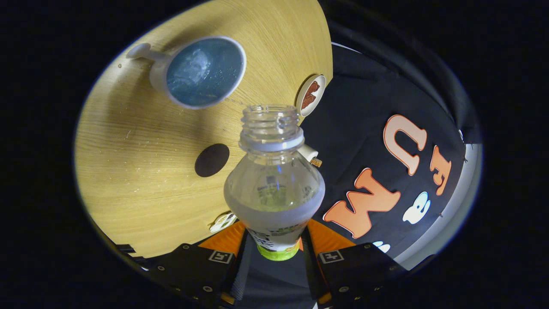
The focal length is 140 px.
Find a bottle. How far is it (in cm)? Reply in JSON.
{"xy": [274, 188], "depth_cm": 7.3}
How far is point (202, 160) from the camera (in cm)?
29.9
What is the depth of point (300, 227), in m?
0.085
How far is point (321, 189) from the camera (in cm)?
8.4
